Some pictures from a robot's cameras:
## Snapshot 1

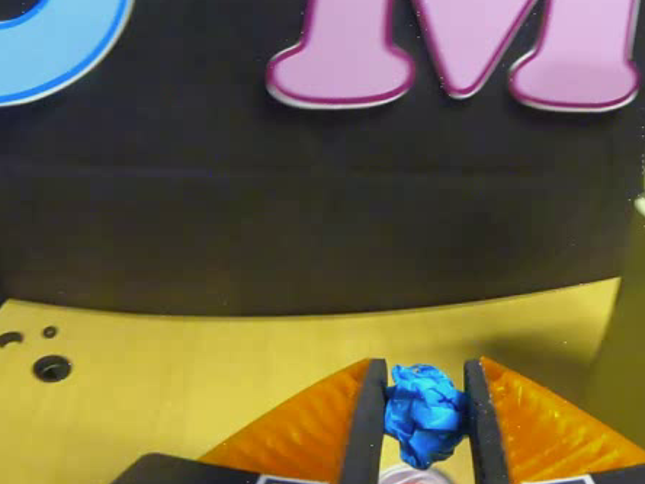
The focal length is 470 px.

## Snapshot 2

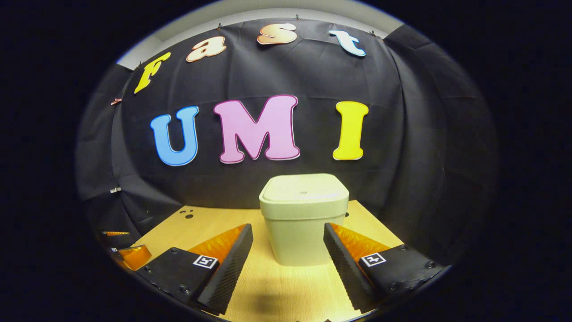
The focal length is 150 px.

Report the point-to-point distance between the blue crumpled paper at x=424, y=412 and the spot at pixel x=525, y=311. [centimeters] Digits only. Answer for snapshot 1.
50.3
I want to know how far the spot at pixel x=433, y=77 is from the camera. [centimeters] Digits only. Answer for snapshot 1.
35.2
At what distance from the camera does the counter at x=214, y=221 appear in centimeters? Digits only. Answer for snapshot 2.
62.6
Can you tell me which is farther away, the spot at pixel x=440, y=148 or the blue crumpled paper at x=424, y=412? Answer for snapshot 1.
spot at pixel x=440, y=148
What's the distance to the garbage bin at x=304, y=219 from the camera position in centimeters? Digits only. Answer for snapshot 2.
26.7
